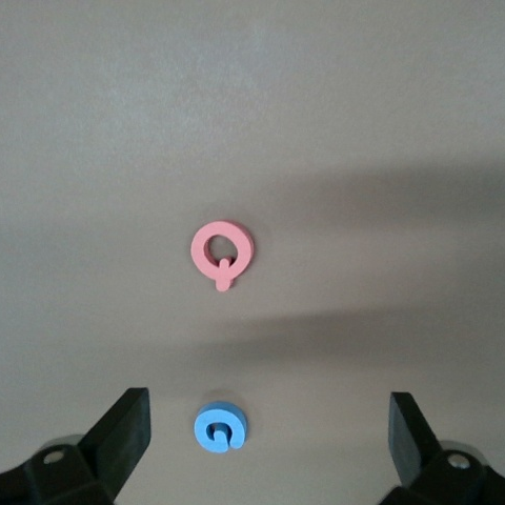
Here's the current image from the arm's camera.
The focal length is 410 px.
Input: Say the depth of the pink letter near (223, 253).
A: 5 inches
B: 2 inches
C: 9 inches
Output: C
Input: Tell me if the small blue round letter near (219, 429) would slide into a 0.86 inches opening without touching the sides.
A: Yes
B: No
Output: B
